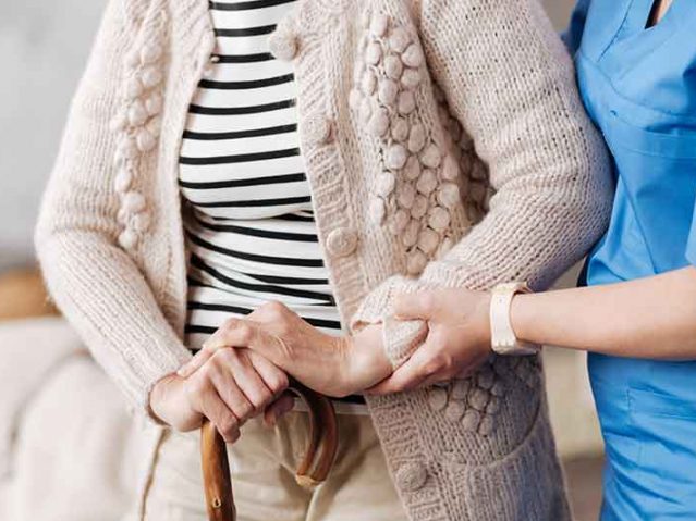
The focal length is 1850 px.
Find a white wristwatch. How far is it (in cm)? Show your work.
Position in the image: (505, 321)
Edges: (501, 283), (512, 355)
Apparent size = √((512 - 501)² + (355 - 283)²) = 73 px
True size ≈ 6.2 cm
Distance = focal length · true size / apparent size = 1850 · 6.2 / 73 = 157.1 cm
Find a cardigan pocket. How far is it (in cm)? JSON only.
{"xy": [513, 510], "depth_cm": 170.3}
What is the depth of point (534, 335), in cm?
155.8
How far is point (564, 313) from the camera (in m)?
1.534
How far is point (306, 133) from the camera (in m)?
1.630
